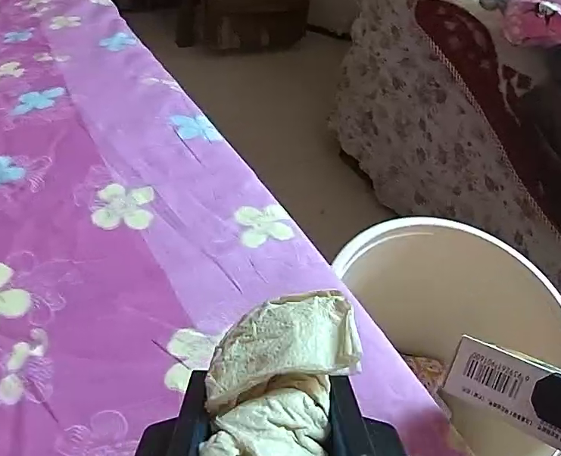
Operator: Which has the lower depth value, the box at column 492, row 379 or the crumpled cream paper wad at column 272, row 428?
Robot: crumpled cream paper wad
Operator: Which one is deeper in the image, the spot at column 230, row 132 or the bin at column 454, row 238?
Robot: spot at column 230, row 132
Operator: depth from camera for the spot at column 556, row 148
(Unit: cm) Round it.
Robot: 54
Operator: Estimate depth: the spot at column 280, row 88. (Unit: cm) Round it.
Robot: 128
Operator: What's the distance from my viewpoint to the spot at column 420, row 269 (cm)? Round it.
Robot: 46
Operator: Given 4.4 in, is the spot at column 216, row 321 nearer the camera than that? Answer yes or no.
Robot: No
